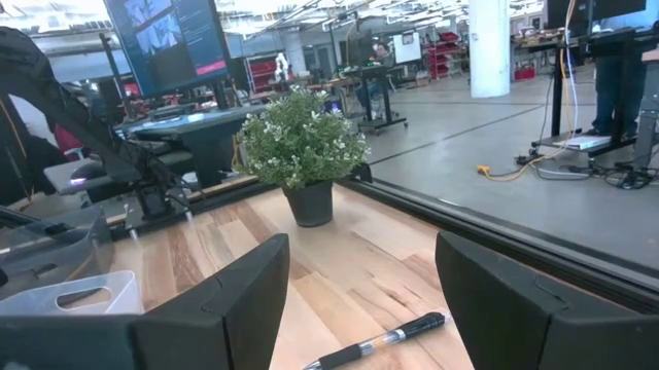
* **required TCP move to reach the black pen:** right 86 mm; down 171 mm; forward 152 mm
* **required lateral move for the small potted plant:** left
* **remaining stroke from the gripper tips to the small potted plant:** 366 mm
